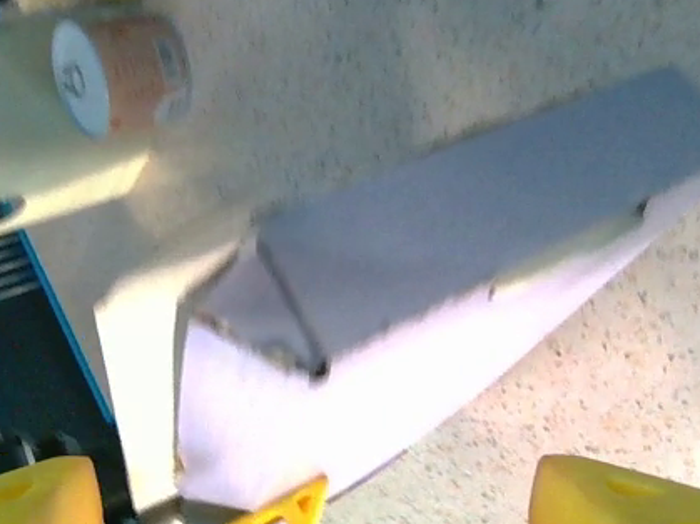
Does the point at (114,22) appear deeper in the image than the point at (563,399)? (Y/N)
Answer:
Y
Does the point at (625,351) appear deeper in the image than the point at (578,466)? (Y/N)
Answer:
Y
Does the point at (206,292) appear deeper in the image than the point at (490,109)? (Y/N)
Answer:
N
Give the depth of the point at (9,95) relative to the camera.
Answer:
42 cm
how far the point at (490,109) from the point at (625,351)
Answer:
11 cm
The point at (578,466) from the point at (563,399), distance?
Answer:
22 cm
